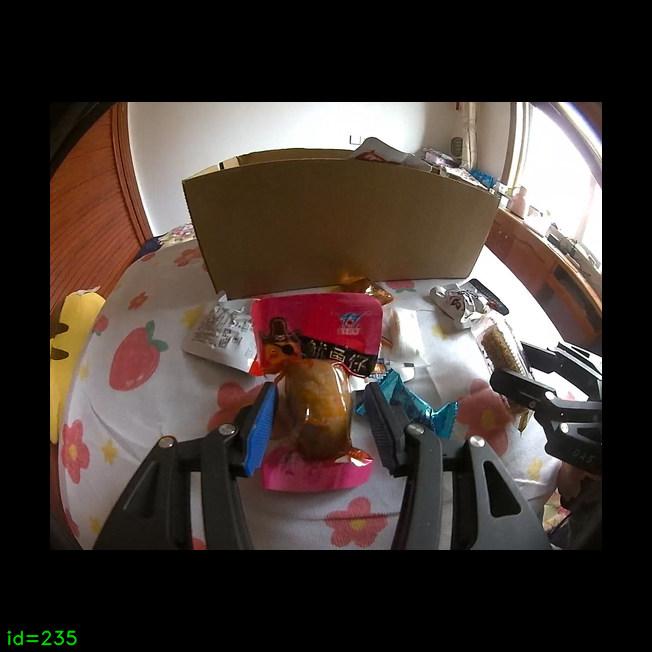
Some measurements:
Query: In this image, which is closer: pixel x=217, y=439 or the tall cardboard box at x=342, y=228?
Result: pixel x=217, y=439
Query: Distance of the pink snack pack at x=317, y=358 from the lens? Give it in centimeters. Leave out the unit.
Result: 11.8
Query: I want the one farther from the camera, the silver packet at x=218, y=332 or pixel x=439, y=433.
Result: silver packet at x=218, y=332
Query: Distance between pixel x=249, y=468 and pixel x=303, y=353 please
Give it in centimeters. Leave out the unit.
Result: 7.0
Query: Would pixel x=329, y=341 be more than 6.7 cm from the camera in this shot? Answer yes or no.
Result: Yes.
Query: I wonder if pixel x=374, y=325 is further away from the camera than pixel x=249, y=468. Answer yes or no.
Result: Yes.
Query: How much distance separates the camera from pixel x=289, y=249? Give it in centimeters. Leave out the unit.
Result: 16.9
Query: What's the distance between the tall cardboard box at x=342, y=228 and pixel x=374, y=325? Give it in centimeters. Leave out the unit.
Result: 9.2
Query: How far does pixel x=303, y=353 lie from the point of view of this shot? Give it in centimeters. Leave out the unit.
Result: 12.0
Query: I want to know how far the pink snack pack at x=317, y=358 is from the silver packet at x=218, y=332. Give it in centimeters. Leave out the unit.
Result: 8.2
